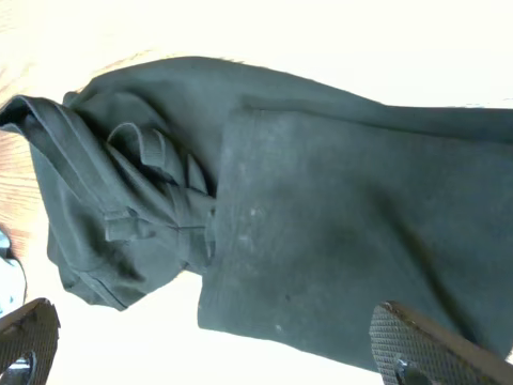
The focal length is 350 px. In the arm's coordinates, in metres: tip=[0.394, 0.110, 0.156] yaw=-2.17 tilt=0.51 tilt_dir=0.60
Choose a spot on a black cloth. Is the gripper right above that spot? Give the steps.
Black cloth: pixel (339, 202)
Spot straight below the gripper: (321, 195)
Error right in the image ≈ 0.011 m
Error up in the image ≈ -0.003 m
Image right, in the arm's axes = (cos(yaw), sin(yaw)) = (cos(-2.17), sin(-2.17)) = (-0.564, -0.826)
Image up, in the arm's axes = (-sin(yaw), cos(yaw)) = (0.826, -0.564)
Move = error right * image right + error up * image up = 0.011 * (-0.564, -0.826) + (-0.003) * (0.826, -0.564) = (-0.009, -0.007) m
Goal = tip + move = (0.394, 0.110) + (-0.009, -0.007) = (0.385, 0.103) m
Distance to move = sqrt((-0.009)^2 + (-0.007)^2) = 0.011 m
Lined up (within 0.02 m)? 0.011 < 0.02, so yes
